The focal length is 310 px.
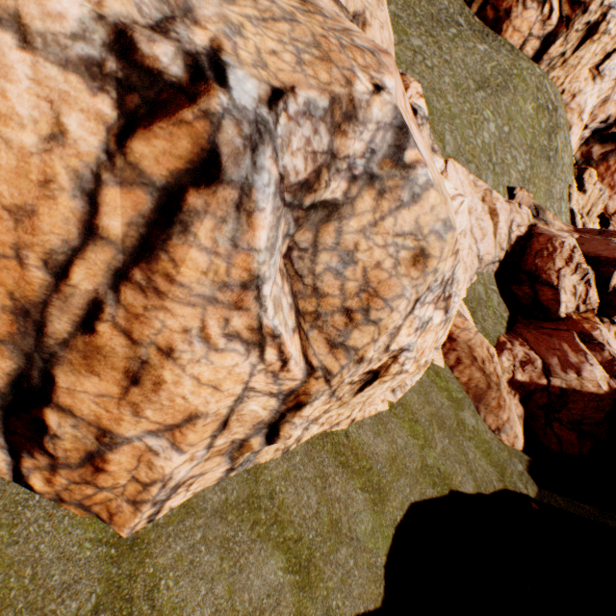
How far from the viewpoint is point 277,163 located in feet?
14.1

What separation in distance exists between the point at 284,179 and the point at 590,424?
2034 centimetres

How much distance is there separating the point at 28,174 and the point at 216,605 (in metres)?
8.67

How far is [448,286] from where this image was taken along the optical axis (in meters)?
6.95

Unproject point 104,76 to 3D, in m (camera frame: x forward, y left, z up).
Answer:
(3.62, 2.40, 2.72)

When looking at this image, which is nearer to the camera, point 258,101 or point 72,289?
point 258,101

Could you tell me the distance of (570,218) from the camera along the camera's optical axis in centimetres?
3866

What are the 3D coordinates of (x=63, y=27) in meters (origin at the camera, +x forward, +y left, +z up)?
(3.42, 2.72, 3.12)

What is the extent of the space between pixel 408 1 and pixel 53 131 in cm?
3317

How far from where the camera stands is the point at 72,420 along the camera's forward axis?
5.30 meters

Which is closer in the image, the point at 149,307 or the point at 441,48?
the point at 149,307

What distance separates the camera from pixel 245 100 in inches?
157

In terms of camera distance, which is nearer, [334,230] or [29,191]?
[29,191]

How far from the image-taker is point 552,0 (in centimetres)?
2983

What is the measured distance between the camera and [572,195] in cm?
3756

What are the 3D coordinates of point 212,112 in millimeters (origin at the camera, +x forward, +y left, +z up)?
(3764, 1170, 2393)

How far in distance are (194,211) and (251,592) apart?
8.34 meters

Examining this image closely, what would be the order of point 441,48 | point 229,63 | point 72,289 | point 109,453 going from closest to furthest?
point 229,63
point 72,289
point 109,453
point 441,48

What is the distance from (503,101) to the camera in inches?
1067

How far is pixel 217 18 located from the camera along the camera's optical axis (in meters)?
4.20

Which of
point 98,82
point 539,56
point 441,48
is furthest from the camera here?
point 539,56

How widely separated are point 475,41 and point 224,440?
38877mm

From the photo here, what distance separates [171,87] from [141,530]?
819 centimetres
